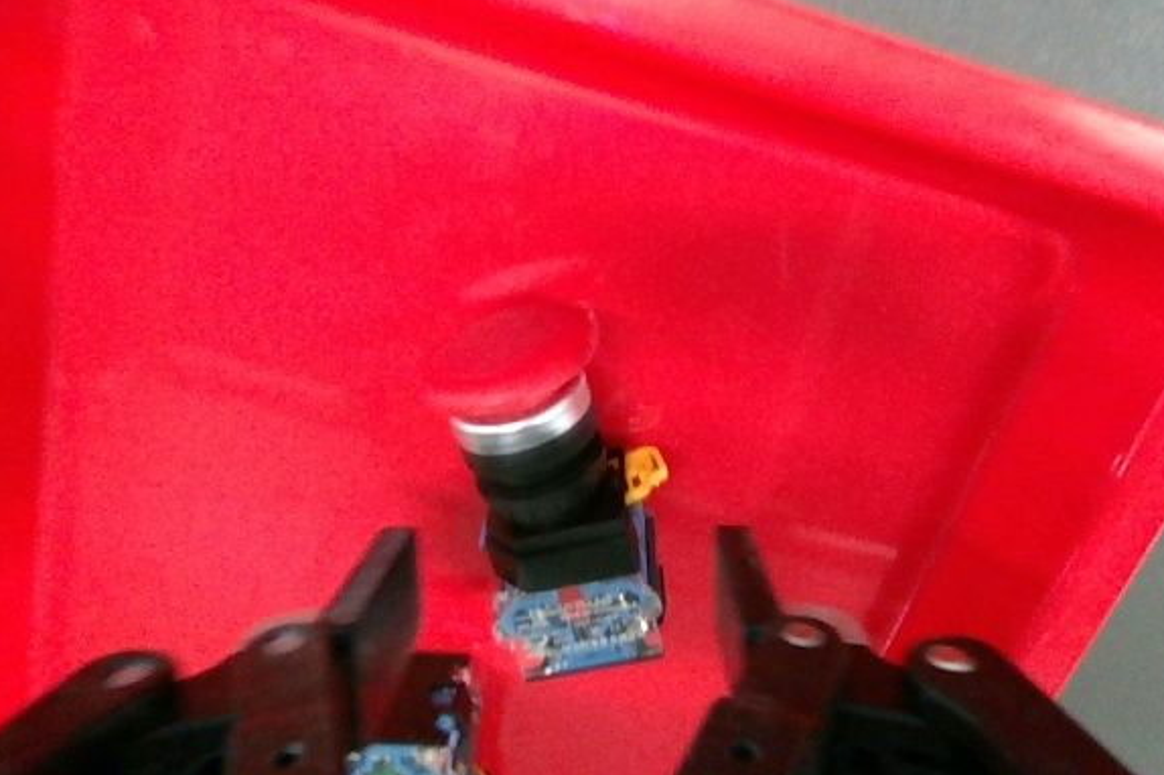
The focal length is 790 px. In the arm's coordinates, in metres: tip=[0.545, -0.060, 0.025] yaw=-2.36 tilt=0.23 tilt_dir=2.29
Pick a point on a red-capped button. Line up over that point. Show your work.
Red-capped button: pixel (518, 351)
Where the gripper would land: (567, 598)
Error right in the image ≈ -0.008 m
Error up in the image ≈ 0.053 m
Image right, in the arm's axes = (cos(yaw), sin(yaw)) = (cos(-2.36), sin(-2.36)) = (-0.710, -0.704)
Image up, in the arm's axes = (-sin(yaw), cos(yaw)) = (0.704, -0.710)
Move = error right · image right + error up · image up = -0.008 · (-0.710, -0.704) + 0.053 · (0.704, -0.710) = (0.043, -0.032) m
Goal = tip + move = (0.545, -0.060) + (0.043, -0.032) = (0.588, -0.092) m
Length of the move = √(0.043² + (-0.032)²) = 0.054 m
Lined up already (within 0.02 m)? 0.054 ≥ 0.02, so no
